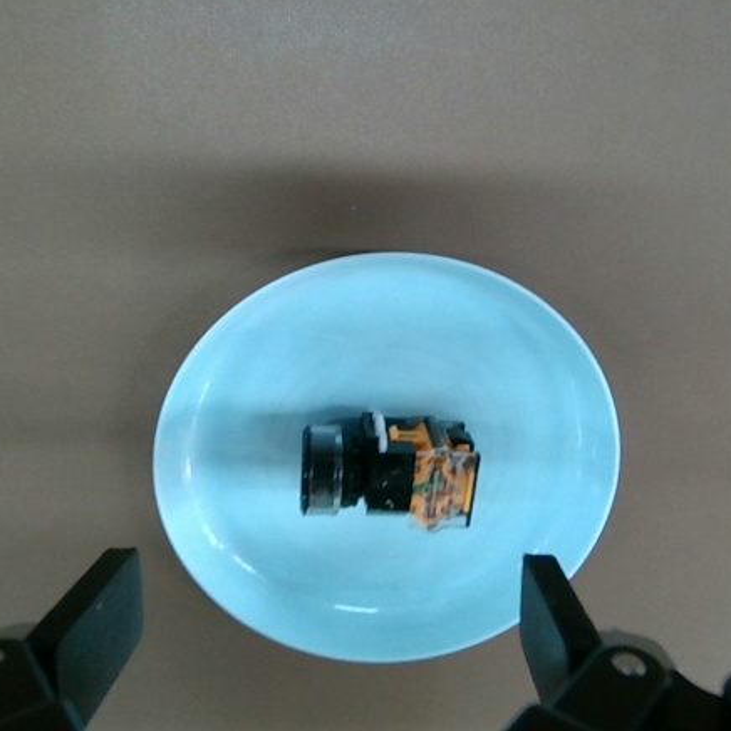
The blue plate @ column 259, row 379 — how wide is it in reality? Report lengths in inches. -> I'd say 7.2 inches.
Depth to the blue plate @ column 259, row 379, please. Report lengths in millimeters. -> Approximately 256 millimeters.
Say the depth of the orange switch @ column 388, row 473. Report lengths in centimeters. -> It's roughly 23.9 centimeters from the lens.
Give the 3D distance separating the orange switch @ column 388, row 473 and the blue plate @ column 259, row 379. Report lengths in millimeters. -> I get 63 millimeters.
